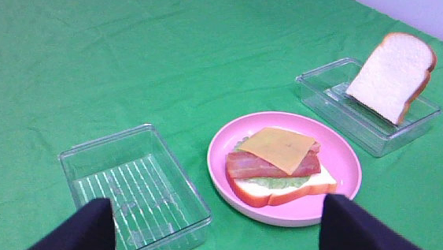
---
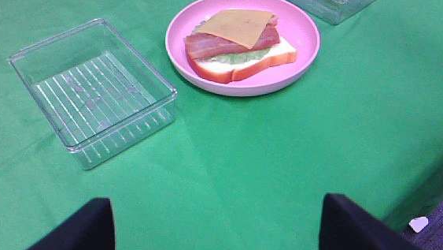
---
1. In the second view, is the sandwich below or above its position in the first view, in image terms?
above
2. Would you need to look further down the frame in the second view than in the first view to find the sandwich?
no
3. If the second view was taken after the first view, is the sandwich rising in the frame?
yes
